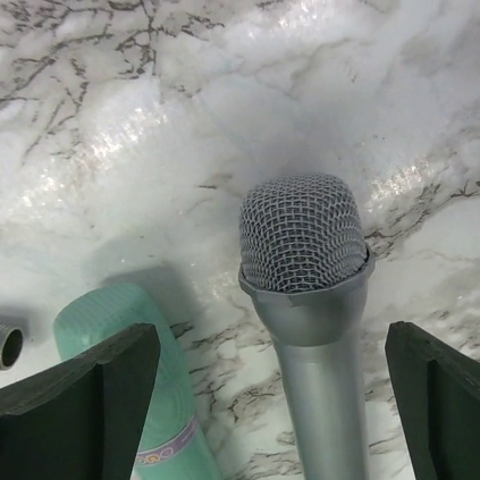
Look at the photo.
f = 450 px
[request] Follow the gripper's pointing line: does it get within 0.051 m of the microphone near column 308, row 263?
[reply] yes
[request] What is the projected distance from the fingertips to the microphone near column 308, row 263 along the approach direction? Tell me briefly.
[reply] About 0.015 m, forward only.
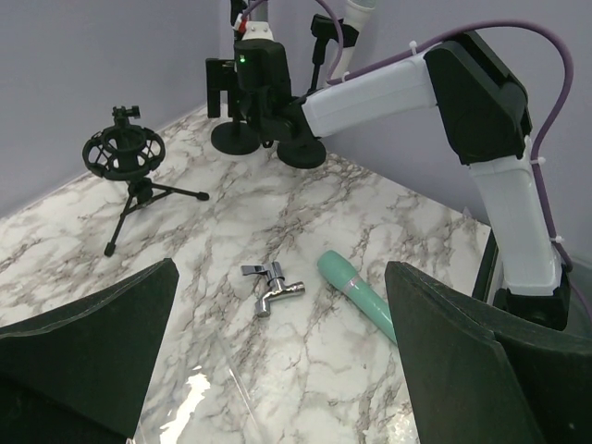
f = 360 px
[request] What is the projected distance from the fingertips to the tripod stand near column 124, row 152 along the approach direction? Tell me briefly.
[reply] About 0.269 m, forward only.
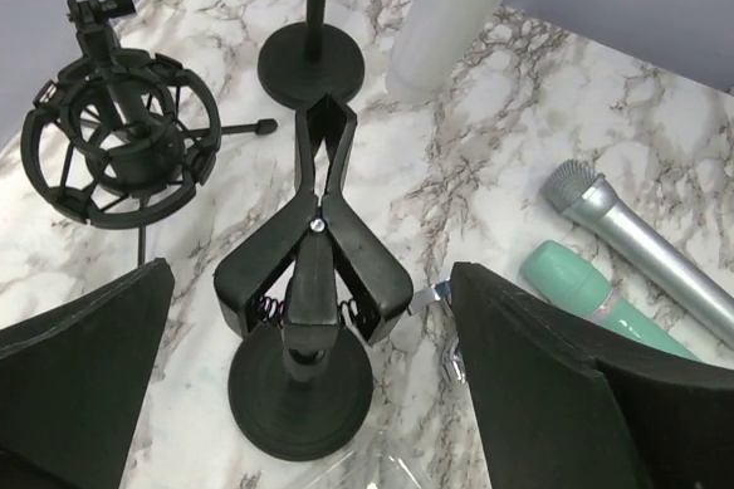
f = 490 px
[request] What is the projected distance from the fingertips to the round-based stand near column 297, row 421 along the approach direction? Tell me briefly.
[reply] About 0.031 m, forward only.
